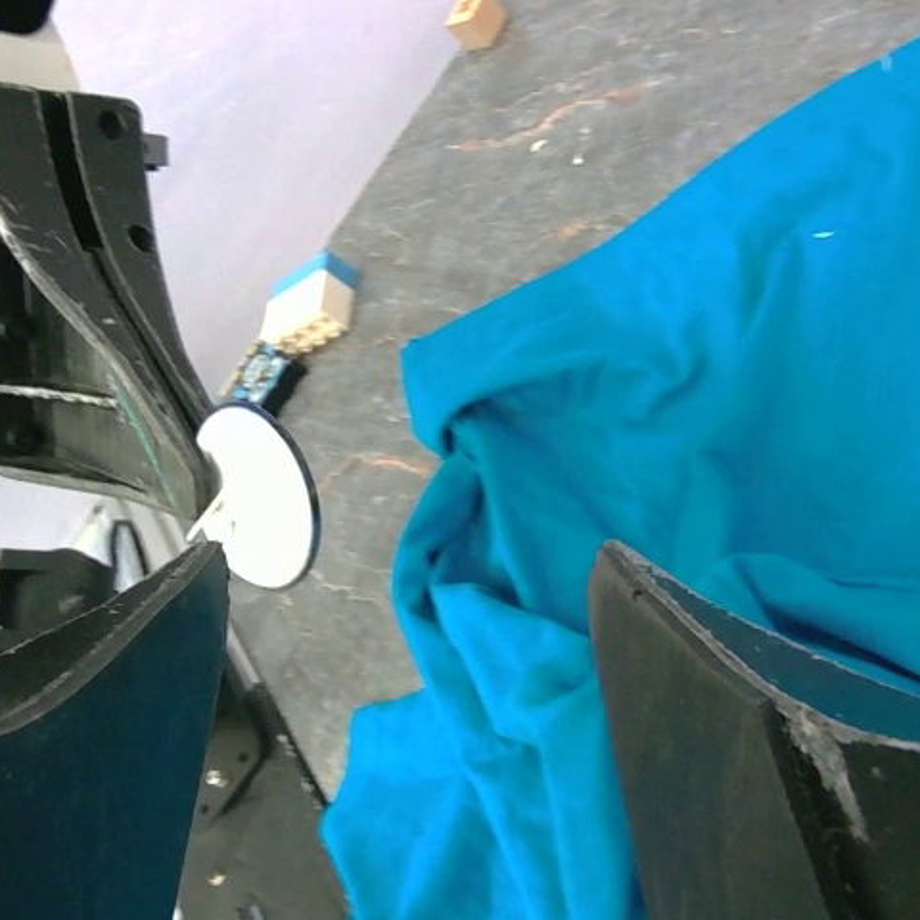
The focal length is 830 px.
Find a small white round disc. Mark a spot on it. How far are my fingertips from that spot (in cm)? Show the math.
Where the fingertips would meet: pixel (406, 556), depth ≈ 15.0 cm
Small white round disc: pixel (259, 518), depth ≈ 18.3 cm
Ahead = object depth - fingertip depth = 18.3 - 15.0 = 3.3 cm
Right of the fingertips ≈ -3.3 cm
Down from the fingertips ≈ -0.5 cm
Distance = √(ahead² + right² + down²) = √(3.3² + (-3.3)² + (-0.5)²) = 4.7 cm
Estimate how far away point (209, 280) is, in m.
0.752
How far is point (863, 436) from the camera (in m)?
0.309
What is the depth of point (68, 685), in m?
0.083
